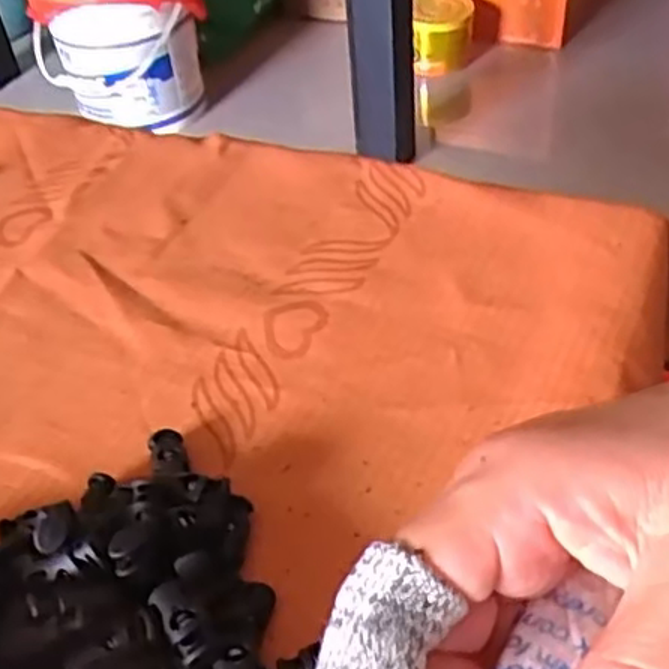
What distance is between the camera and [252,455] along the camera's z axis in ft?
1.089

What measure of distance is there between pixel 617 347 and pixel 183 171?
258 millimetres

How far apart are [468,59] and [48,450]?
1489 mm

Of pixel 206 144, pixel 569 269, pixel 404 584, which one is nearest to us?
pixel 404 584

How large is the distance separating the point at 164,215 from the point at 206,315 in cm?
8.4

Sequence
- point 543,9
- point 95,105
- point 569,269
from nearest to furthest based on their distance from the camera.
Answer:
point 569,269 < point 95,105 < point 543,9

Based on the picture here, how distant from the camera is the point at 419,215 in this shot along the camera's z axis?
1.461 feet

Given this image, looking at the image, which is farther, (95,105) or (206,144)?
(95,105)

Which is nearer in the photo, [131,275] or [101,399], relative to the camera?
[101,399]

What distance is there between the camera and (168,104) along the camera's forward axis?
59.19 inches

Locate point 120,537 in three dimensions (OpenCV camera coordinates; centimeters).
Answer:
(-6.7, 6.4, 26.3)

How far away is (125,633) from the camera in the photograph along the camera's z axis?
243 millimetres

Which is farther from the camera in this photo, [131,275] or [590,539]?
[131,275]

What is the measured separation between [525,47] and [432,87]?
216 millimetres

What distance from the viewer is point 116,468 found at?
33.2 cm

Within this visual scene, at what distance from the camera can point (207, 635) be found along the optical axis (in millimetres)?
246

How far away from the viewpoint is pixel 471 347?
367mm

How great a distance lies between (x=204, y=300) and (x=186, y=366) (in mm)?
43

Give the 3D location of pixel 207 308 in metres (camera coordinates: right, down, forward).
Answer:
(-0.059, -0.012, 0.401)

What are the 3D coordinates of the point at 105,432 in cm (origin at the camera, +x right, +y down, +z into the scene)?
(-9.3, 4.0, 34.6)

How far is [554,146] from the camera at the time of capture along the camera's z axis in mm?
1765

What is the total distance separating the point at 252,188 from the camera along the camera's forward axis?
0.469 m

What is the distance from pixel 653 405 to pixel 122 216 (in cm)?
33.7
